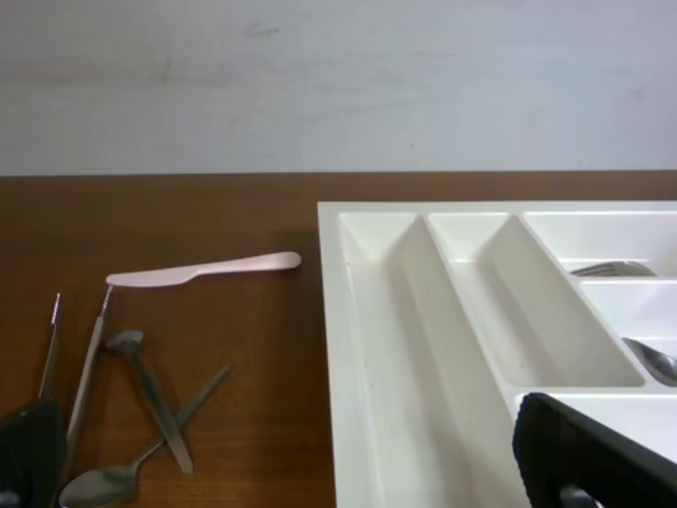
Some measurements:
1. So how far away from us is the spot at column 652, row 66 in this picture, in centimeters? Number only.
59.7
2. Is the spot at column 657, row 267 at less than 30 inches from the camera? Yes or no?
Yes.
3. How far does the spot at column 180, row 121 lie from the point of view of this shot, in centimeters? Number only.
58.5
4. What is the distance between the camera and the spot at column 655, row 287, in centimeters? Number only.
36.2
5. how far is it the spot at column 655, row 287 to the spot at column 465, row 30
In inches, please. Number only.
13.8
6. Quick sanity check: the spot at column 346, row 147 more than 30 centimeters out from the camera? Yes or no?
Yes.
